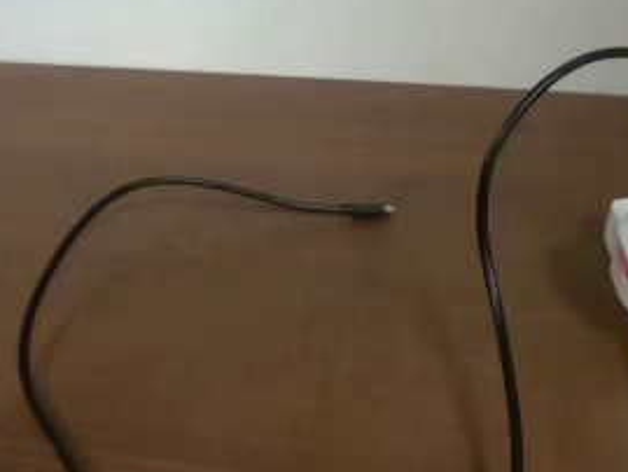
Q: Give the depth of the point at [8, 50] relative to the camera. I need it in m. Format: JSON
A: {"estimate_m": 0.639}
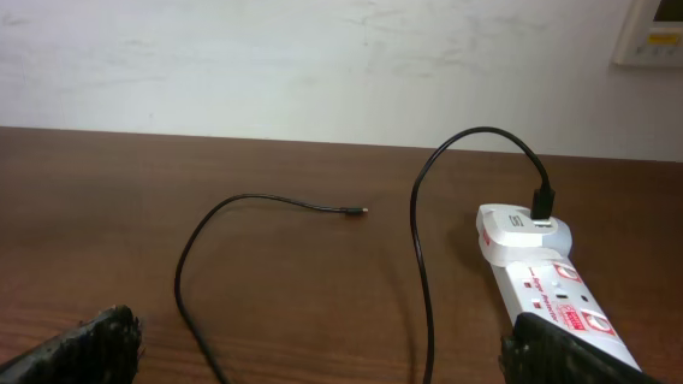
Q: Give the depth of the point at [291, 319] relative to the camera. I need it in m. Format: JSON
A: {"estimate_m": 0.319}
